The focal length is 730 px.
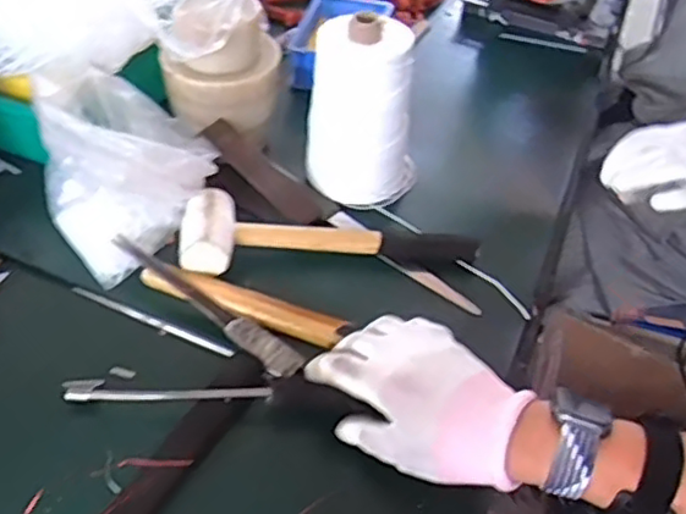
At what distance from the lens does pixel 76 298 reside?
2.006 feet

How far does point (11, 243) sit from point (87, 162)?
12.8 cm

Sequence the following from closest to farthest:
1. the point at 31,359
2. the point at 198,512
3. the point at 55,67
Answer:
the point at 198,512 → the point at 31,359 → the point at 55,67

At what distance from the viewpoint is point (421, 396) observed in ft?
1.51

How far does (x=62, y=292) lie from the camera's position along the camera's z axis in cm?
61.4

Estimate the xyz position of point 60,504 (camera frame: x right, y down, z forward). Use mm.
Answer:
(-192, 168, 488)

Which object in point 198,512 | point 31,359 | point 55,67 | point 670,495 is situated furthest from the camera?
point 55,67

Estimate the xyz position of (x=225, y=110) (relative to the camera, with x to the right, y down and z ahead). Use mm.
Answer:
(-112, -140, 689)

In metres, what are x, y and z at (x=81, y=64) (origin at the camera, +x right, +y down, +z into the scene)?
(-0.244, -0.180, 0.669)

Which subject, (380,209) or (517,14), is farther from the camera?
(517,14)

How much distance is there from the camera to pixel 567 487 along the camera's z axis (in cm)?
44.2

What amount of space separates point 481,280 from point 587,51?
473mm

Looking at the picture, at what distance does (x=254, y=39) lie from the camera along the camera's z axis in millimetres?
689

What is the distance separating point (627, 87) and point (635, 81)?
0.02 metres

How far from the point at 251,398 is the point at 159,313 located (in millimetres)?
126

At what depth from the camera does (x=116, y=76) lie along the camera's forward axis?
0.69 meters

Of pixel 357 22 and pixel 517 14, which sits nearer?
pixel 357 22

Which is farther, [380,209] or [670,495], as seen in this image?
[380,209]

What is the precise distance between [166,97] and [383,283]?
0.29 metres

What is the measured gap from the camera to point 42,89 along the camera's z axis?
1.992ft

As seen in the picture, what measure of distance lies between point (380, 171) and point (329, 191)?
0.177 ft

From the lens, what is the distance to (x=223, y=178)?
2.195 feet

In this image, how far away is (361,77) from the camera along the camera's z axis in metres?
0.65
